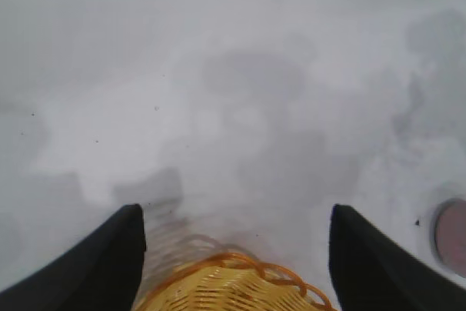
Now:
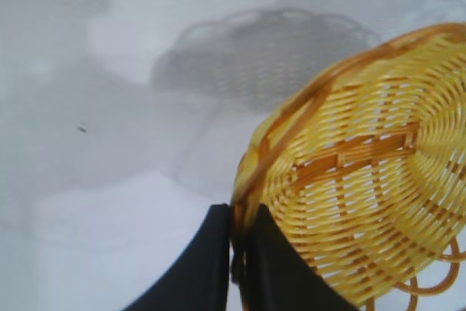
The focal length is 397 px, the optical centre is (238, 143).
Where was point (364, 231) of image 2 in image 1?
out of view
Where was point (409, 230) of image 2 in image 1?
out of view
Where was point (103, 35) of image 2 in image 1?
[134, 180]
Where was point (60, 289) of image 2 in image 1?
out of view
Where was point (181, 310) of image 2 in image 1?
on the gripper
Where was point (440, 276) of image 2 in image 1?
out of view
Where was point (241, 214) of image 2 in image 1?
on the gripper
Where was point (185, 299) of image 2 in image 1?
on the gripper
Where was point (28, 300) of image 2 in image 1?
out of view
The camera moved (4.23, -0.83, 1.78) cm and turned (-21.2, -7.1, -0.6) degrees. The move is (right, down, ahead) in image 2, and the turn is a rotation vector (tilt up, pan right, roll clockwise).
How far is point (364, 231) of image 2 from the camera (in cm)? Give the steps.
Same point in image 1: out of view, so can't triangulate
Depth by eye: about 20.0 cm
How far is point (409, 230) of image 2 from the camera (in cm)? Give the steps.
Same point in image 1: out of view, so can't triangulate
Depth by eye: about 20.7 cm
